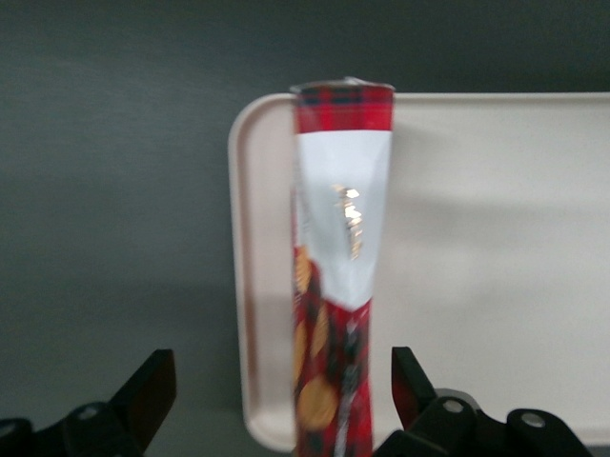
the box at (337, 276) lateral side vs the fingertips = Right.
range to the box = 14.0 centimeters.
